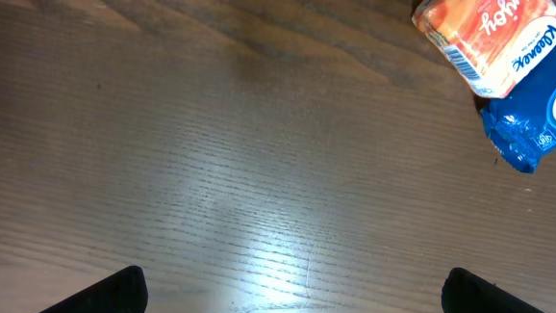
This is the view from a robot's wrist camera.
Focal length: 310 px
How far should the hand move laterally to line up with the orange packet? Report lengths in mm. Positive means right. +116
in gripper frame, up/down to the orange packet? Report lengths in mm. Count down as positive. -65
Project the fingertip-to-orange packet vector onto the approach axis: how long is it? Report lengths in mm. 122
